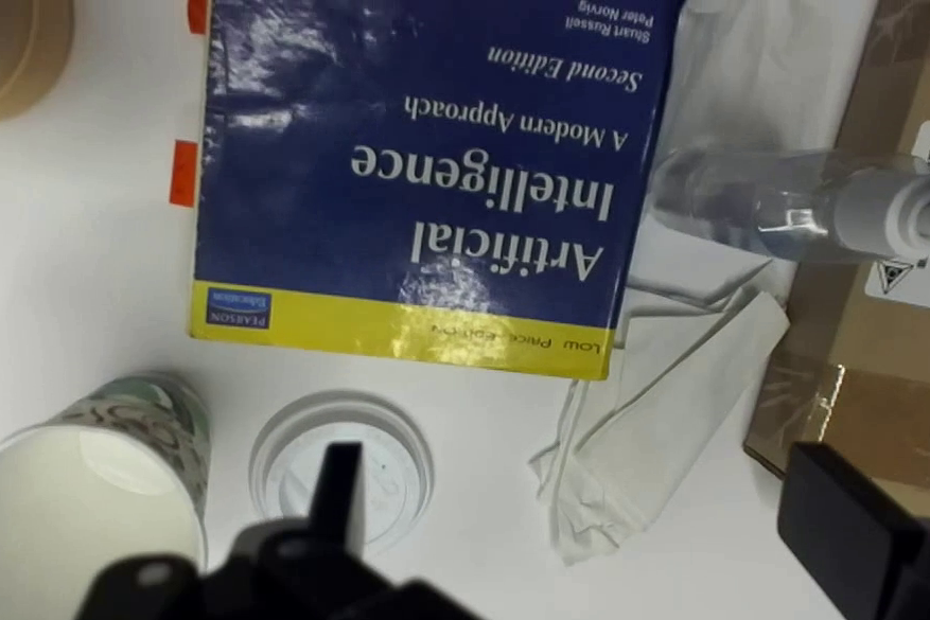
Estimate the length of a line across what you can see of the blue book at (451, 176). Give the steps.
Actual size ≈ 17.8 cm
Endpoints: (203, 159), (644, 190)
Size in the image = √((644 − 203)² + (190 − 159)²) = 442 px
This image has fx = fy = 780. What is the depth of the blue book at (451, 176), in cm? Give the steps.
Distance = focal length × actual size / size in the image = 780 × 17.8 / 442 = 31.4 cm
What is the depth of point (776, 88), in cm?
36.3
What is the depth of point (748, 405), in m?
0.411
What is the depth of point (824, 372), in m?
0.369
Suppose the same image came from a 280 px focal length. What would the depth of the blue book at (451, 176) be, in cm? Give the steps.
Distance = focal length × actual size / size in the image = 280 × 17.8 / 442 = 11.3 cm
